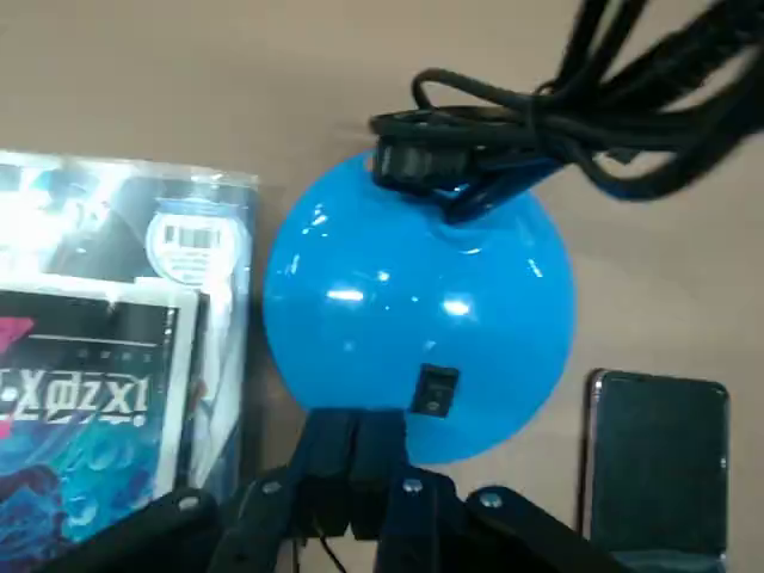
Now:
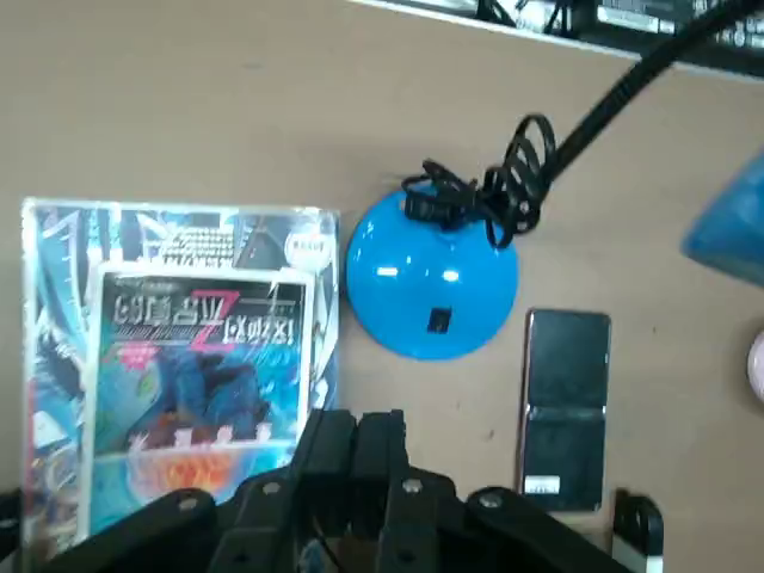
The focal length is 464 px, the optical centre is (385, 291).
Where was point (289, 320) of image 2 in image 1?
[141, 378]
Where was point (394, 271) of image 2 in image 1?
[356, 295]
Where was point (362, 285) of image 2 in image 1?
[293, 320]
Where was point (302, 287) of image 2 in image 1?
[171, 312]
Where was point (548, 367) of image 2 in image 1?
[625, 477]
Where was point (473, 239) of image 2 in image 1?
[499, 238]
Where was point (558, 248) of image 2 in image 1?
[639, 270]
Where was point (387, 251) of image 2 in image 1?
[344, 255]
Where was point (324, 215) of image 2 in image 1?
[226, 182]
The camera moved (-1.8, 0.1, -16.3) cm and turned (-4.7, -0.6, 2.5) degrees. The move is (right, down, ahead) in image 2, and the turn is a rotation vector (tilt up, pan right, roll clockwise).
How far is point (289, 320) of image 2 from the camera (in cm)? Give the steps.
In image 1: (141, 378)
Lens distortion: small
Without the rotation = (141, 378) rotated by (4.7, 0.6, -2.5) degrees = (153, 349)
Parallax in x = 153 - 289 = -136 px
Pixels from centre = 153 - 385 = -232 px
Depth = (focal length * move right - pixels from centre * move ahead) / parallax = (464 * (-1.8) - (-232) * (-16.3)) / (-136) = (-835.2 - 3781.6) / (-136) = -4616.8 / (-136) = 33.9 cm
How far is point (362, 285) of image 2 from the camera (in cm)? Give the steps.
In image 1: (293, 320)
Lens distortion: small
Without the rotation = (293, 320) rotated by (4.7, 0.6, -2.5) degrees = (299, 286)
Parallax in x = 299 - 362 = -63 px
Pixels from centre = 299 - 385 = -86 px
Depth = (focal length * move right - pixels from centre * move ahead) / parallax = (464 * (-1.8) - (-86) * (-16.3)) / (-63) = (-835.2 - 1401.8) / (-63) = -2237 / (-63) = 35.5 cm
